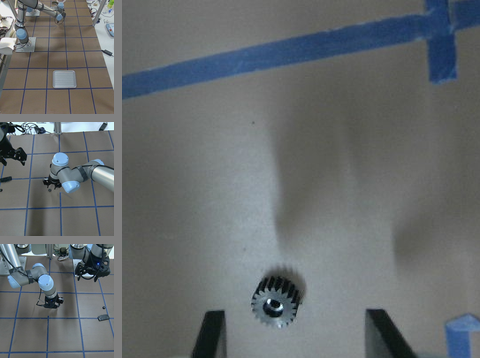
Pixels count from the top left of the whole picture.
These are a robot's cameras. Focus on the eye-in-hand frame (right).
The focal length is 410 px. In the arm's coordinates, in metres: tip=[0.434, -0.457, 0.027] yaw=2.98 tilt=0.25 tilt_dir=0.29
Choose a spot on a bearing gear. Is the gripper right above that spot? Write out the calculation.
Bearing gear: at (278, 306)
Where the gripper would land: (306, 290)
Gap right in the picture ~ -0.013 m
Gap up in the picture ~ -0.008 m
Picture right, in the arm's axes = (cos(yaw), sin(yaw)) = (cos(2.98), sin(2.98)) = (-0.987, 0.161)
Picture up, in the arm's axes = (-sin(yaw), cos(yaw)) = (-0.161, -0.987)
Move = gap right * picture right + gap up * picture up = -0.013 * (-0.987, 0.161) + (-0.008) * (-0.161, -0.987) = (0.014, 0.006) m
New position = tip + move = (0.434, -0.457) + (0.014, 0.006) = (0.448, -0.451) m
Length of the move = sqrt(0.014**2 + 0.006**2) = 0.015 m
Lined up (within 0.02 m)? 0.015 < 0.02, so yes
